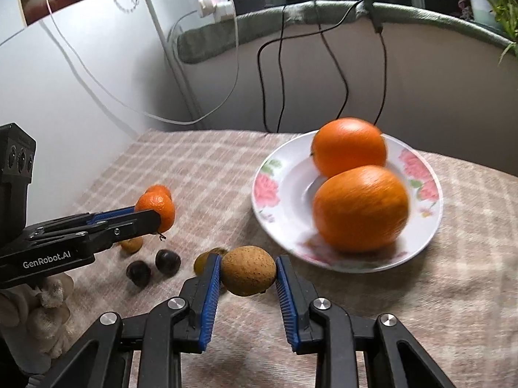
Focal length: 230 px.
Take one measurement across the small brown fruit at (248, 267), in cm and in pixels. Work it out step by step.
Real size ≈ 2.6 cm
Edges: (248, 245), (248, 296)
Apparent size = 296 − 245 = 51 px
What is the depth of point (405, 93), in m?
0.286
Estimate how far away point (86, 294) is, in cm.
20.1
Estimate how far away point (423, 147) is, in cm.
32.9
